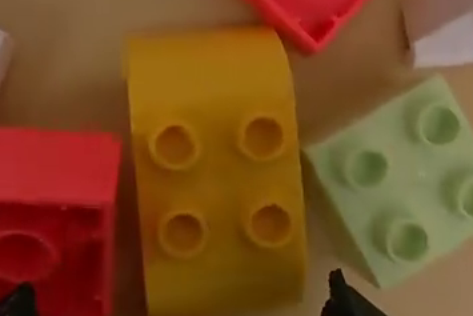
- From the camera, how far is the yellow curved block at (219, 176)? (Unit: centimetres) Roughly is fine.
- 10 cm
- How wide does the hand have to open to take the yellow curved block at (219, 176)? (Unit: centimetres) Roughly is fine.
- 3 cm
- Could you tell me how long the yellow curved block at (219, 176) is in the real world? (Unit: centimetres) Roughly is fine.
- 6 cm
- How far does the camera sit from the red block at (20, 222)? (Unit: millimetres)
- 86 mm
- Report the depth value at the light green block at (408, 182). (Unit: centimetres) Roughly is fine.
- 10 cm
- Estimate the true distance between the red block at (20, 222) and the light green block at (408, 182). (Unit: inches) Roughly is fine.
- 3 in
